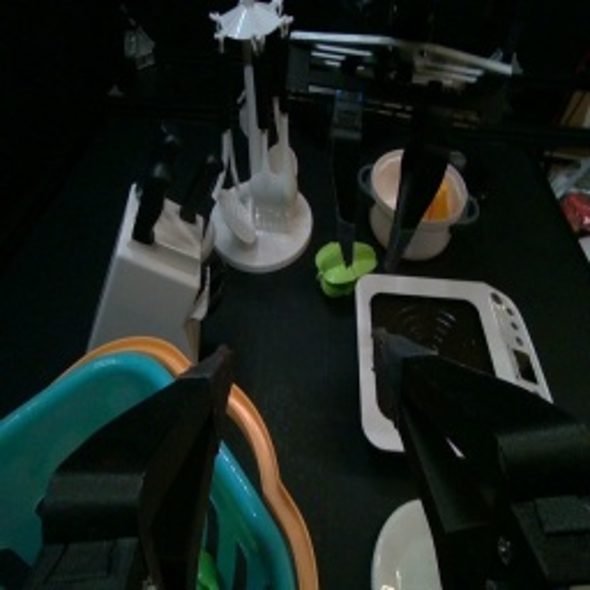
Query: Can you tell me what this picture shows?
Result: A two-part black gripper reaches over a dark tabletop set with kitchen items, including a knife block, a stand of white utensils, a pot and a teal basket.
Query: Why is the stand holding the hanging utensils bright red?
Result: It isn't red; it's white.
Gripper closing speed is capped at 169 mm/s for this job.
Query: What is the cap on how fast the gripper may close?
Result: The gripper's closing speed is capped at 169 mm/s.
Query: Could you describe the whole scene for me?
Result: Kitchen things are spread over a dark surface in dim light, with black gripper parts in the foreground. A teal basket with an orange one around it sits at the lower left, near a pale knife block and a rack of white utensils. On the right are a pale two-handled pot, a white-framed device with a dark panel, and part of a white plate, with a small green object near the middle.
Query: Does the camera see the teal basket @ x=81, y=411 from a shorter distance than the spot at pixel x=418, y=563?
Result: Yes
